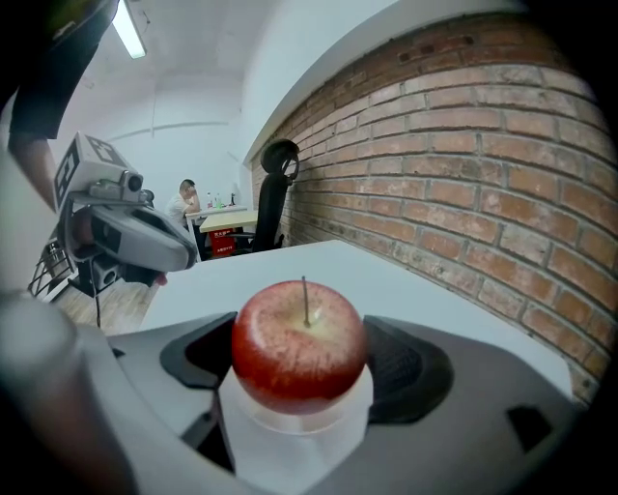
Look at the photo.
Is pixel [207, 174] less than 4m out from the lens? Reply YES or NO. YES
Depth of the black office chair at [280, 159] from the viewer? It's roughly 0.62m from the lens.
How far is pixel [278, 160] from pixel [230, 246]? Straight line: 1.59m.
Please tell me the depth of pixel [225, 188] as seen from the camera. Maybe 2.00m.
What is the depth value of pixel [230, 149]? It's roughly 1.86m from the lens.
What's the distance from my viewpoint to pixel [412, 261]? 0.35m from the camera.
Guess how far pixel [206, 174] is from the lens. 1.80m or so.
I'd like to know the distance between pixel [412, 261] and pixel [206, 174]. Around 2.55m.
